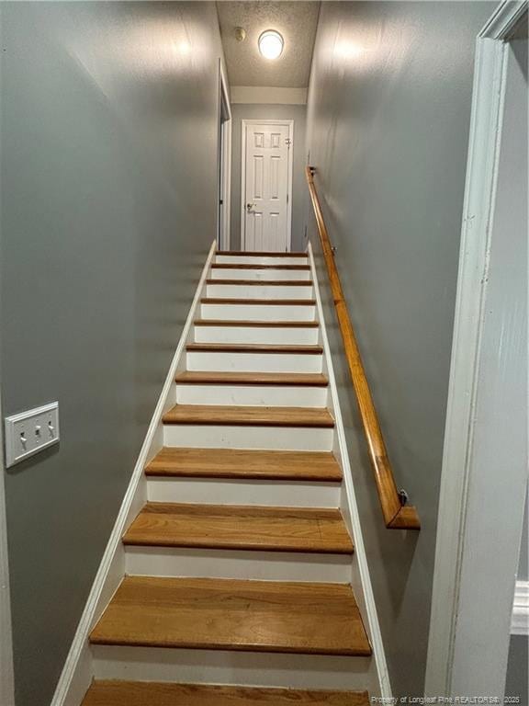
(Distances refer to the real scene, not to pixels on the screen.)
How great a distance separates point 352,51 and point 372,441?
6.48 ft

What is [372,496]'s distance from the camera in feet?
3.95

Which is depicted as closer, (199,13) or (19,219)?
(19,219)

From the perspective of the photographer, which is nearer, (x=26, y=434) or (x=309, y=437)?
(x=26, y=434)

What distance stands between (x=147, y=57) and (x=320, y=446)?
2000 millimetres

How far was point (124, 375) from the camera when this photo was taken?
1.39m

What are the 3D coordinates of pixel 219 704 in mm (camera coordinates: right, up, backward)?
(-143, -1125, -1099)

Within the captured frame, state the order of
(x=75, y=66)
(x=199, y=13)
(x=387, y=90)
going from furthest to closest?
(x=199, y=13) → (x=387, y=90) → (x=75, y=66)

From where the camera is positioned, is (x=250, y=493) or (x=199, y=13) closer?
(x=250, y=493)

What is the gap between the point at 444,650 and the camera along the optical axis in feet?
2.38

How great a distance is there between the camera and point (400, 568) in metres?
0.96

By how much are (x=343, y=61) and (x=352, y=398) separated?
6.42 feet

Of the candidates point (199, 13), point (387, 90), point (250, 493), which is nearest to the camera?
point (387, 90)

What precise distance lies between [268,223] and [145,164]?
3530 millimetres

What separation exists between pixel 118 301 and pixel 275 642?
1.32 metres

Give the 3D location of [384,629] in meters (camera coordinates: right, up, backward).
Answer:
(0.37, -0.86, -1.07)

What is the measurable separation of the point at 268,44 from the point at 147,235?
3313 millimetres

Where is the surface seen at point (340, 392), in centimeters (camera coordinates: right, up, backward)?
(39, -21, -177)

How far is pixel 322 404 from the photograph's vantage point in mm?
2031

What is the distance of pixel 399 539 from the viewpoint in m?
0.98

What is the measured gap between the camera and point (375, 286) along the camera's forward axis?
130 cm

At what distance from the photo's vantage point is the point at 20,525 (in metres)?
0.83

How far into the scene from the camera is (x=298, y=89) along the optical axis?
4621mm
